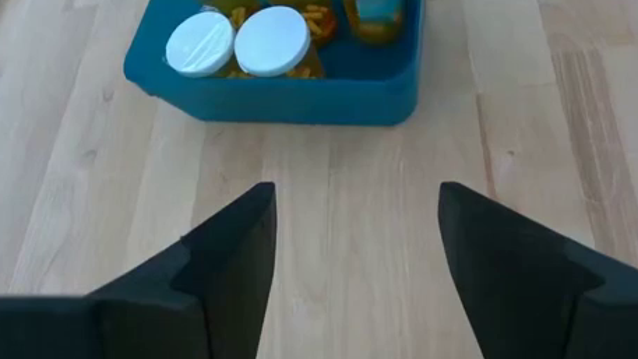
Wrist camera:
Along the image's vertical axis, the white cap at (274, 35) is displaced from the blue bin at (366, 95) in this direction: up.
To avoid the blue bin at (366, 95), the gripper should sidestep left.
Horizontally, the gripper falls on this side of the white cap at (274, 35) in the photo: right
